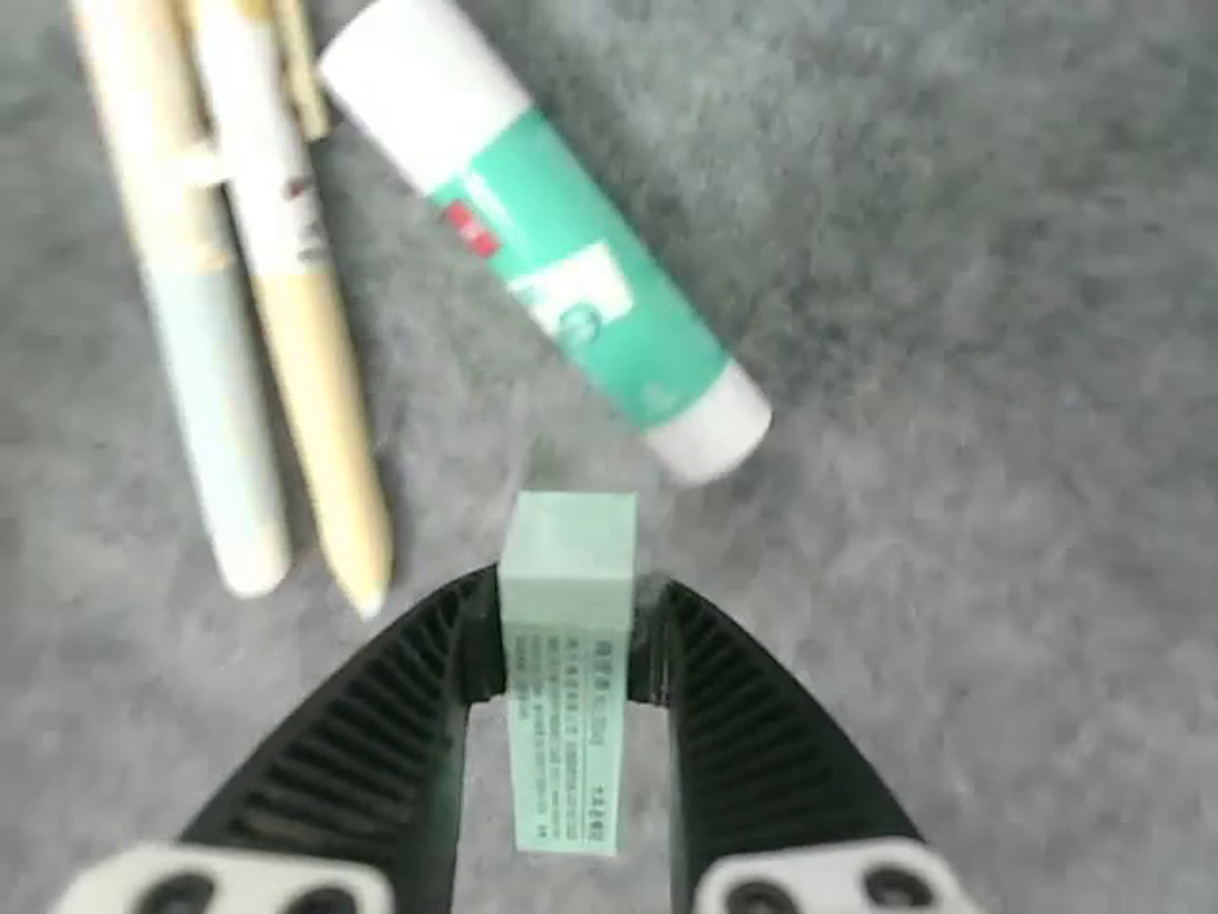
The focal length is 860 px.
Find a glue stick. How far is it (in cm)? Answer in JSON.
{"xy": [552, 258], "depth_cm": 12.4}
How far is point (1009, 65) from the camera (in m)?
0.127
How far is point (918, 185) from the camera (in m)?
0.135
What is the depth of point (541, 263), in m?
0.125
